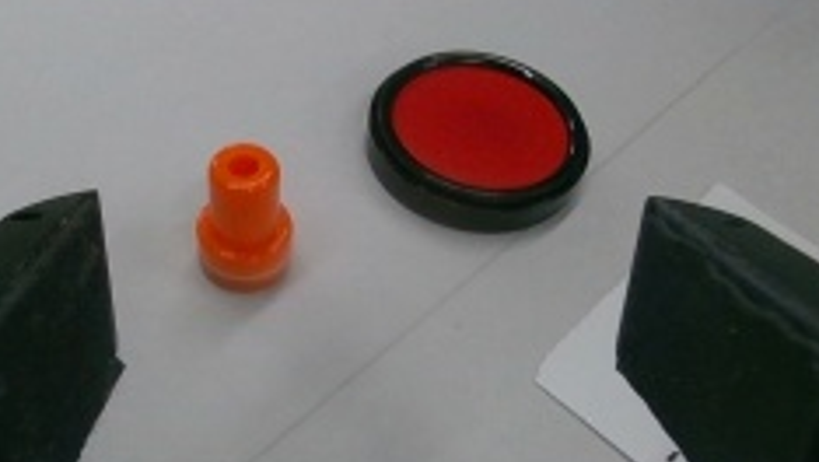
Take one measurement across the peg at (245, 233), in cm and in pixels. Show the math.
Actual size ≈ 3.8 cm
Opposite edges: (245, 145), (245, 288)
Size in the image = 288 - 145 = 143 px
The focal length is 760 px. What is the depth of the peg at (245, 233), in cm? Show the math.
Distance from the camera = focal length · actual size / size in the image = 760 · 3.8 / 143 = 20.2 cm
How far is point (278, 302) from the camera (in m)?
0.207
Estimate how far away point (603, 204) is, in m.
0.236
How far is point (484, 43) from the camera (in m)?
0.276
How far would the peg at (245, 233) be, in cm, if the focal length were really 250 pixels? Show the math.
Distance from the camera = focal length · actual size / size in the image = 250 · 3.8 / 143 = 6.6 cm
